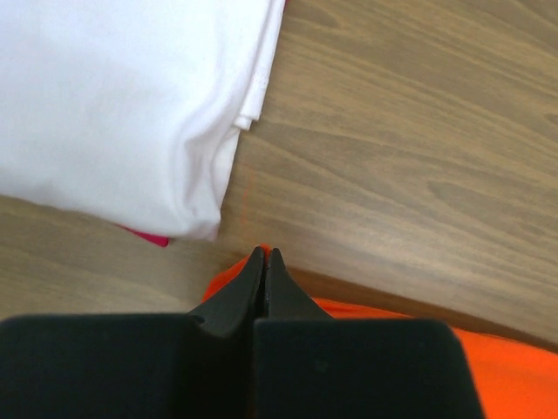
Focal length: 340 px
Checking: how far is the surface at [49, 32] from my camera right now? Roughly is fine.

144 millimeters, roughly.

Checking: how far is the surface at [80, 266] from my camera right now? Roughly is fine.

190 millimeters, roughly.

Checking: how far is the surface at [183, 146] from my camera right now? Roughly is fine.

153 millimeters, roughly.

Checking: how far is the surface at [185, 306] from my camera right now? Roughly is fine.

199 millimeters, roughly.

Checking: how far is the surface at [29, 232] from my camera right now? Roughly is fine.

185 millimeters, roughly.

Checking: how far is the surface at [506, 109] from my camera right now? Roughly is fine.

214 millimeters, roughly.

